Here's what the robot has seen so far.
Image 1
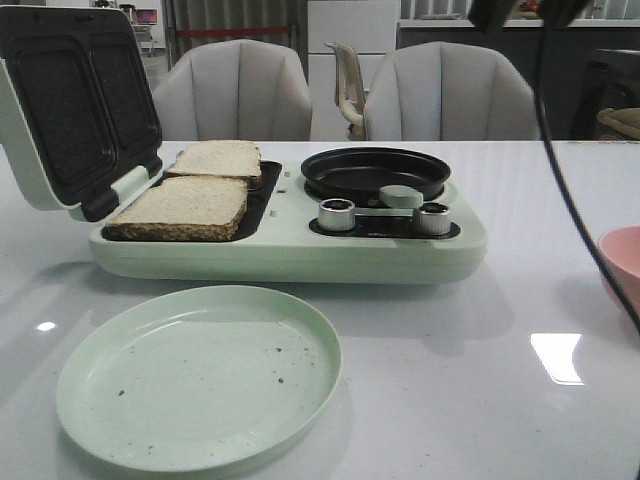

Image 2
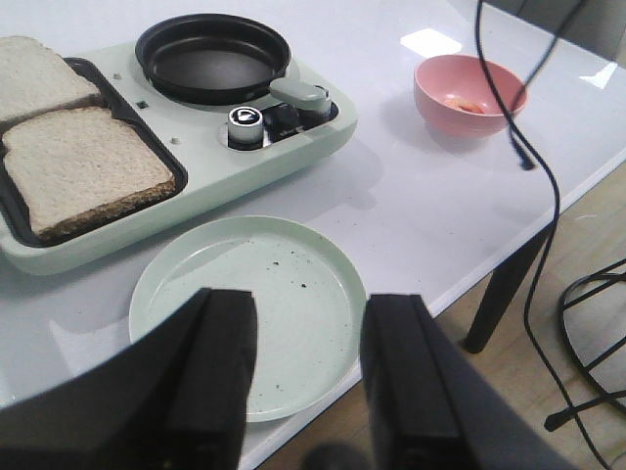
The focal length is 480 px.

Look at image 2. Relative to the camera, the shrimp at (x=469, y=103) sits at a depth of 608 mm.
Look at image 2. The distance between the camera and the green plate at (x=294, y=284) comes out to 415 mm.
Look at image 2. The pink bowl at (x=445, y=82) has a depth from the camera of 605 mm.
